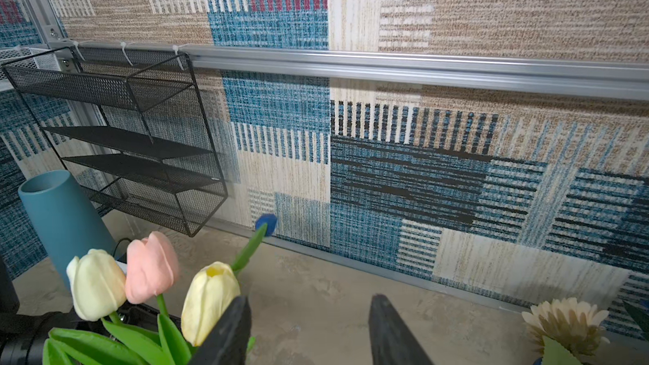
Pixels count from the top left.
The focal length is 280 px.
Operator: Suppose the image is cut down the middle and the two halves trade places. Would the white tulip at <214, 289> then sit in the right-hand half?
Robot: yes
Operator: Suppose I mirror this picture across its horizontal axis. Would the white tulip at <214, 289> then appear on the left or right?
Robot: left
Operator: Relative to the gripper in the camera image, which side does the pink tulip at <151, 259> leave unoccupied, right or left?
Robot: right
